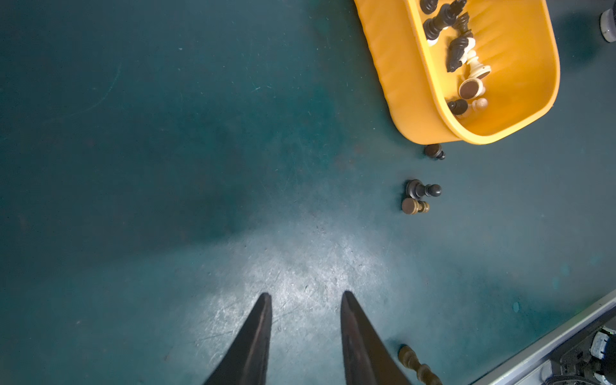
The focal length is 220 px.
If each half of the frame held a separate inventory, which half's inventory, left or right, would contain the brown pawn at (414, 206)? right
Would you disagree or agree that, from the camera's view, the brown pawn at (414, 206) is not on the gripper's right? disagree
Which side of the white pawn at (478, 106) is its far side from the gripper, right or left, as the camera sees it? right
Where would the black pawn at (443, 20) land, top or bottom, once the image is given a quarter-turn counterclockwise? top
